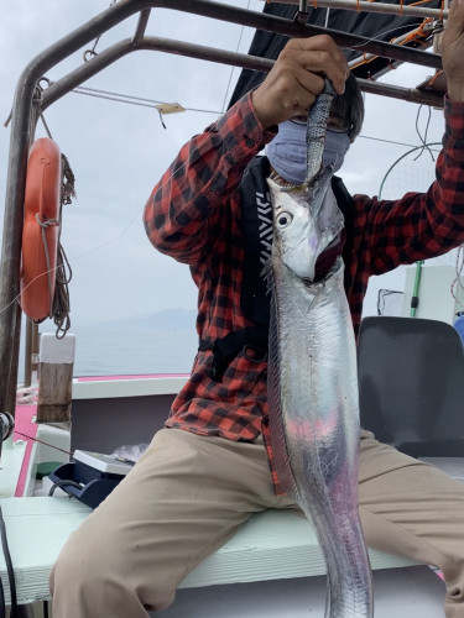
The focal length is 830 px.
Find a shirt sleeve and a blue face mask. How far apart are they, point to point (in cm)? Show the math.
Shirt sleeve: at (203, 183), depth ≈ 141.5 cm
Blue face mask: at (296, 151), depth ≈ 145.9 cm
Offset in the image plane ≈ 17.5 cm
Depth offset = 145.9 − 141.5 = 4.4 cm
Straight-line distance = √(offset in the image plane² + depth offset²) = √(17.5² + 4.4²) = 18.0 cm
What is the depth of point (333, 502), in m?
1.222
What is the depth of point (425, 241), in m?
1.734
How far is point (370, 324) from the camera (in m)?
2.122
